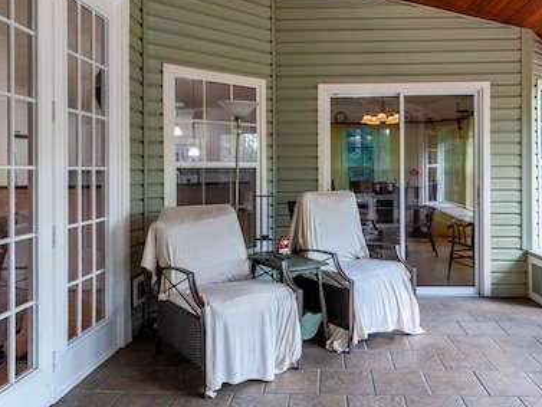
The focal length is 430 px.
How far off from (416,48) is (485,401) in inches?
132

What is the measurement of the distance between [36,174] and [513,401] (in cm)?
285

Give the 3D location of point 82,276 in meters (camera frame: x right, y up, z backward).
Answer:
(-1.16, -0.46, -2.86)

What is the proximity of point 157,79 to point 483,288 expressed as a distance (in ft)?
12.2

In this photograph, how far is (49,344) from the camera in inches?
97.9

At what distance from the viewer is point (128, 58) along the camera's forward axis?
3311mm

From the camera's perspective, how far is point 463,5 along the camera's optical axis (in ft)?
13.0

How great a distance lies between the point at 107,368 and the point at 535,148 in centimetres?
431

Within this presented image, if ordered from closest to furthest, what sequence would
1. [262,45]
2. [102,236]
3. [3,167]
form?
[3,167] < [102,236] < [262,45]

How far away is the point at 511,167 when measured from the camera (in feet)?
13.7

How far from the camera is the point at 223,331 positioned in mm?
2536

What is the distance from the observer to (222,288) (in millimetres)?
2807

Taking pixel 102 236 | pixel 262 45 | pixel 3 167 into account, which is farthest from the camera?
pixel 262 45

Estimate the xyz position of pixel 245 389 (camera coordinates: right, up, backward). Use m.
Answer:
(-0.14, -1.10, -2.60)

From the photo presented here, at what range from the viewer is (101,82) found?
122 inches

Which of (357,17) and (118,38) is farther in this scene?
(357,17)

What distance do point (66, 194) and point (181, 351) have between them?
1.17 metres

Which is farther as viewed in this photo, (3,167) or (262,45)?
(262,45)

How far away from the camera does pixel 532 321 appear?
3.50 m

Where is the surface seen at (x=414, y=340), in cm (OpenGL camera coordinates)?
(111, -105, -322)

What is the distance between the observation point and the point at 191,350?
2.67m

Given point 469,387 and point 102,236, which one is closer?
point 469,387

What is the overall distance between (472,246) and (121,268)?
3386 millimetres
